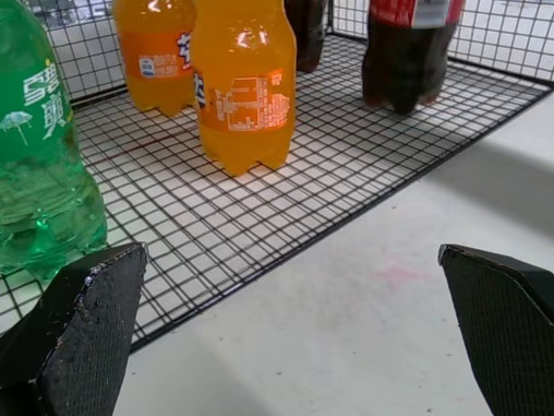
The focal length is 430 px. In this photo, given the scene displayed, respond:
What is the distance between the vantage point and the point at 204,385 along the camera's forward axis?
163 millimetres

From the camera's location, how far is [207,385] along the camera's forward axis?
0.535 ft

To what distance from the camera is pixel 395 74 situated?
1.060 feet

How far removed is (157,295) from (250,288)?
0.044m

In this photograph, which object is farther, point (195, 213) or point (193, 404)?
point (195, 213)

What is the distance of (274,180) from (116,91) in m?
0.212

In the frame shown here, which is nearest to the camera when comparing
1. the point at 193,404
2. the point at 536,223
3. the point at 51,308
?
the point at 51,308

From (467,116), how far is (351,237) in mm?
181

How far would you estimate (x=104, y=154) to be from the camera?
31.2 cm

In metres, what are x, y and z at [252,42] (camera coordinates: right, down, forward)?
(-0.013, -0.088, 0.232)

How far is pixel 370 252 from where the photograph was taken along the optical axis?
0.223m

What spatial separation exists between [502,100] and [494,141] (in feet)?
0.246

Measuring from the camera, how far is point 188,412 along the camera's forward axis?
15.4 cm

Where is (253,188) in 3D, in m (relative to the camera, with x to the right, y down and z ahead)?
(-0.015, -0.012, 0.272)

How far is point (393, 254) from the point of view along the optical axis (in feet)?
0.725

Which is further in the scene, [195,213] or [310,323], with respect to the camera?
[195,213]

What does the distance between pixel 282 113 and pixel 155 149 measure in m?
0.110

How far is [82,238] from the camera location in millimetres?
202

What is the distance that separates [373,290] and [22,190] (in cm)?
16.1

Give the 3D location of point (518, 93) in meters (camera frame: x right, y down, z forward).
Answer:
(0.206, -0.098, 0.379)

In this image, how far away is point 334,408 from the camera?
6.15 inches

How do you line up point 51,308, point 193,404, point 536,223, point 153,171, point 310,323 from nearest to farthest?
1. point 51,308
2. point 193,404
3. point 310,323
4. point 536,223
5. point 153,171
